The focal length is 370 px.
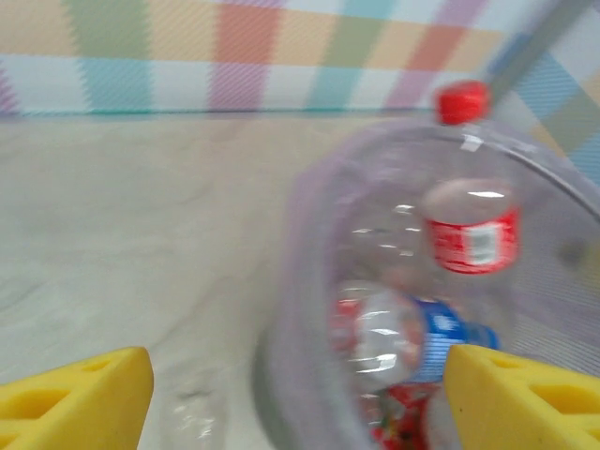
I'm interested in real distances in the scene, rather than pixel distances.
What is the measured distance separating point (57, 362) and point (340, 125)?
54.1 centimetres

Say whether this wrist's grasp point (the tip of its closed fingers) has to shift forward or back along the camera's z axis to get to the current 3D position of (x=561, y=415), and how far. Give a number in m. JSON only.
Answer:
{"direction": "back", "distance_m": 0.034}

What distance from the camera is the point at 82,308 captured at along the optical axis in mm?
394

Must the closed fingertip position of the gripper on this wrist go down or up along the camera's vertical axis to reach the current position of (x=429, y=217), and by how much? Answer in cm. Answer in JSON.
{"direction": "up", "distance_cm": 4.2}

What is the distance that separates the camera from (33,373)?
13.90 inches

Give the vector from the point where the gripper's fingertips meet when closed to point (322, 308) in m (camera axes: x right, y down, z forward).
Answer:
(0.012, 0.002, 0.074)

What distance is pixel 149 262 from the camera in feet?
1.445

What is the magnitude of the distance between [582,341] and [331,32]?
499 millimetres

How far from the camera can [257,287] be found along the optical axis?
1.519 ft

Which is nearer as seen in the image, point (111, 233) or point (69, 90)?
point (111, 233)

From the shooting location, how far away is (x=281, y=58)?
0.569 metres

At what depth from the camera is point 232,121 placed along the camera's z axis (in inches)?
23.38

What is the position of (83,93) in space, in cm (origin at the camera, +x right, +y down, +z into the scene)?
(-29.7, -18.8, 51.4)

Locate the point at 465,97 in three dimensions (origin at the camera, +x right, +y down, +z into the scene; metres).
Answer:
(0.103, -0.078, 0.220)

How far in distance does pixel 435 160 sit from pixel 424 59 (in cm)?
47.3

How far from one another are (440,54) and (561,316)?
538 millimetres

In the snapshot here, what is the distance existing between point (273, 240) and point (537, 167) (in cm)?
31.9

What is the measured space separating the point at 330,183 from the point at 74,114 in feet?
1.595

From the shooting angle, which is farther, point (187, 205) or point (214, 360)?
point (187, 205)

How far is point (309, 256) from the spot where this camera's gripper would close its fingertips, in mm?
87

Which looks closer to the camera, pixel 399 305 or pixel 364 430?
pixel 364 430

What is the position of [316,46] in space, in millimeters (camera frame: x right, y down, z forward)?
(34, -279, 567)

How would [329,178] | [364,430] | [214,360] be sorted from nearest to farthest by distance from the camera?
[364,430] < [329,178] < [214,360]

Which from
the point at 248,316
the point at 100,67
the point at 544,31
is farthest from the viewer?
the point at 544,31

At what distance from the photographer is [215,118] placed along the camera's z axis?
1.922 feet

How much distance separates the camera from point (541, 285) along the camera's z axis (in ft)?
1.013

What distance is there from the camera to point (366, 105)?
0.723 m
